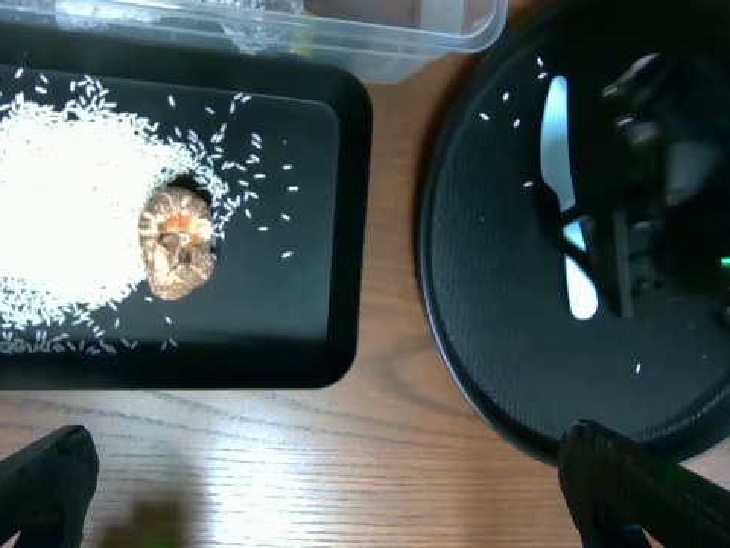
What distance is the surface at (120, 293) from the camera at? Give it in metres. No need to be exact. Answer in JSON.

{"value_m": 0.29}

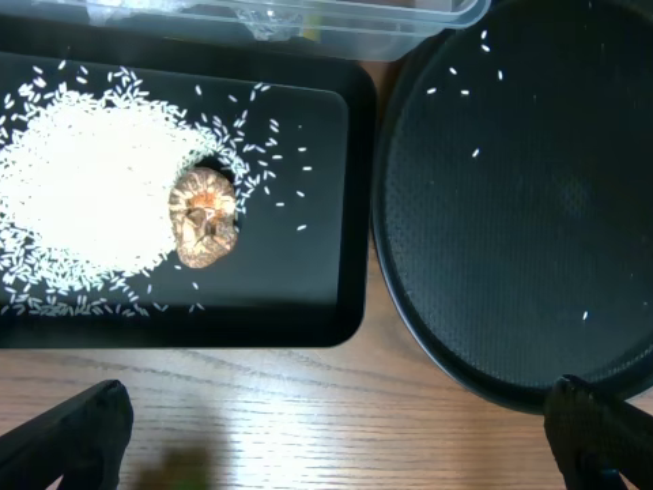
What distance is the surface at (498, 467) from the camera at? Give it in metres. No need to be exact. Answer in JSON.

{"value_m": 0.37}

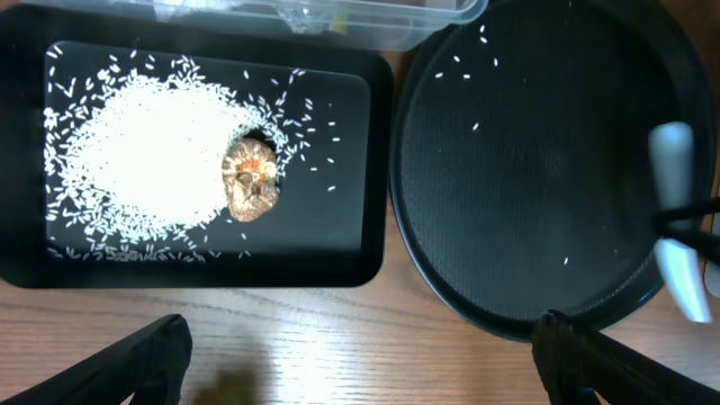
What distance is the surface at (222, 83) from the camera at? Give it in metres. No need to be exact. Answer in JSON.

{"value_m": 0.29}

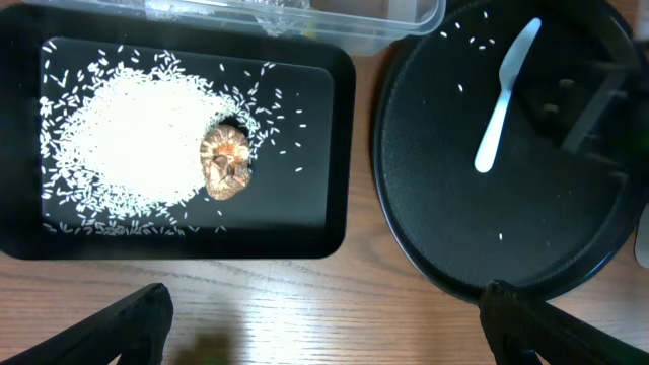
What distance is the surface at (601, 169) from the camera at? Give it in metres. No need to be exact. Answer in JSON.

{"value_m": 0.40}

